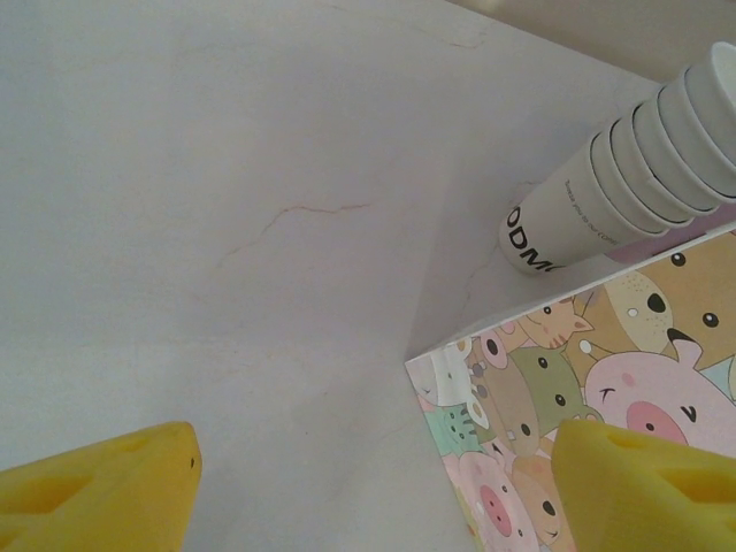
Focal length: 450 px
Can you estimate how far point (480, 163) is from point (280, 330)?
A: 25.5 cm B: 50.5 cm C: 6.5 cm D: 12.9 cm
A
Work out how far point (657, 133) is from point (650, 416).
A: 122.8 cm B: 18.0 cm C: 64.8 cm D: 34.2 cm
B
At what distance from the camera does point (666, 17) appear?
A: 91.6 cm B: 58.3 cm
B
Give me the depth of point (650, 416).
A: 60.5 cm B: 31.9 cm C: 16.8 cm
C
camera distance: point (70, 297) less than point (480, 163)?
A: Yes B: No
A
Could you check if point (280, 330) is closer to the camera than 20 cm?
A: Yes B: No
B
